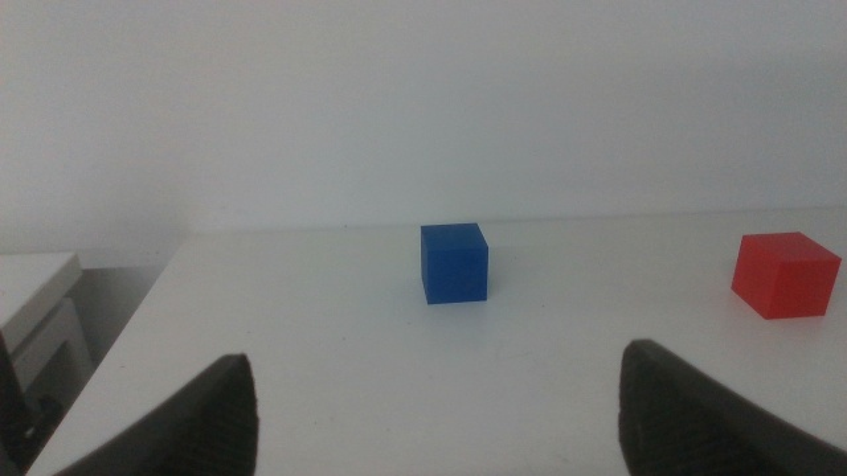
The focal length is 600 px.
1. Turned a quarter turn counterclockwise, would the red cube at (786,266) sit above the blue cube at (454,246) in the picture?
yes
2. If this photo were printed on thin paper, held up to a light and viewed from the back, on which side would the red cube at (786,266) be: right or left?
left
